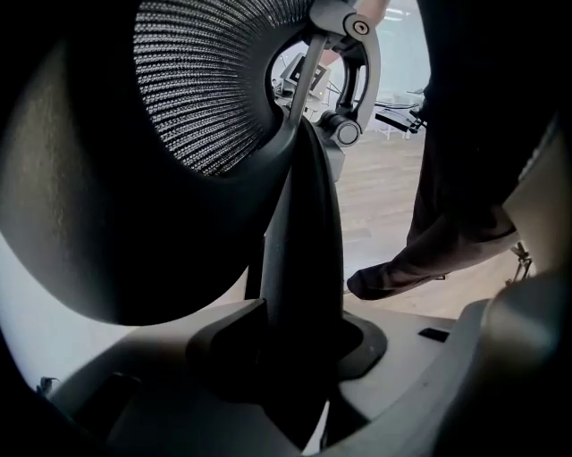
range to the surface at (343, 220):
117 cm
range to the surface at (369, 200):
120 cm
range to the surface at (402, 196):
109 cm
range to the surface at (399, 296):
69 cm
